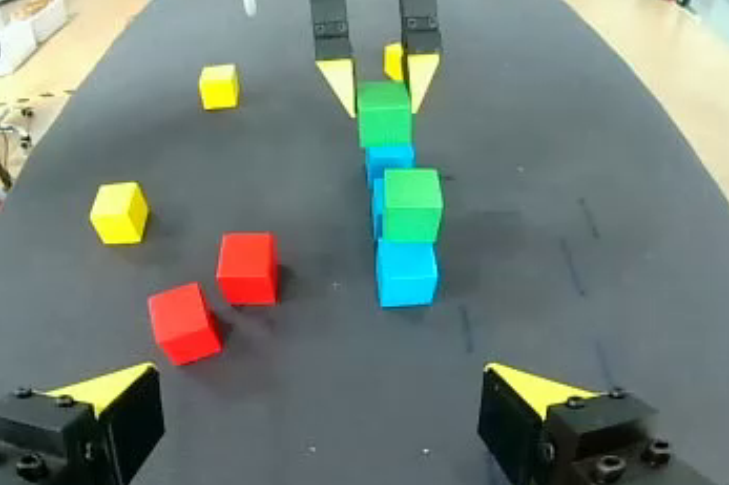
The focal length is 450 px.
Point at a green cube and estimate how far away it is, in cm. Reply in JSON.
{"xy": [414, 204], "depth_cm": 22.8}
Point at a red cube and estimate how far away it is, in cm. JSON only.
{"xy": [246, 267], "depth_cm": 24.0}
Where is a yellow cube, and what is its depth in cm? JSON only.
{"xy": [120, 211], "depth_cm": 27.1}
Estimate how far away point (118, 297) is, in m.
0.262
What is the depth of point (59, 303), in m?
0.257
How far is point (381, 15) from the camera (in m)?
0.528
